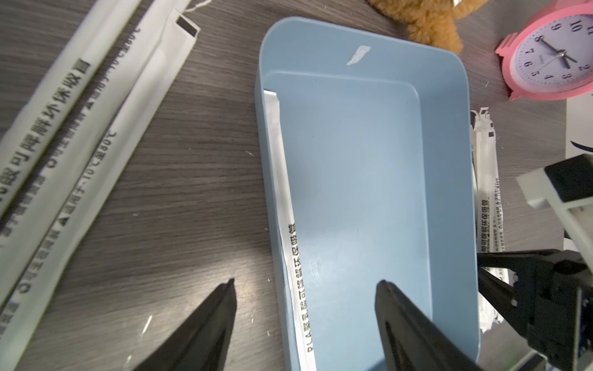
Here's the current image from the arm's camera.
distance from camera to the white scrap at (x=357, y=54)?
It's roughly 14.3 centimeters from the lens.
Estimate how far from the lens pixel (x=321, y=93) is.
That's 15.2 centimeters.
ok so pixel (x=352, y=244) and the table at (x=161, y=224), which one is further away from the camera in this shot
I think pixel (x=352, y=244).
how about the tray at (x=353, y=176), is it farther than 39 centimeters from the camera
No
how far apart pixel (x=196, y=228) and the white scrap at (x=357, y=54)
Close to 14.9 centimeters.
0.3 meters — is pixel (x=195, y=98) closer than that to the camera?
Yes
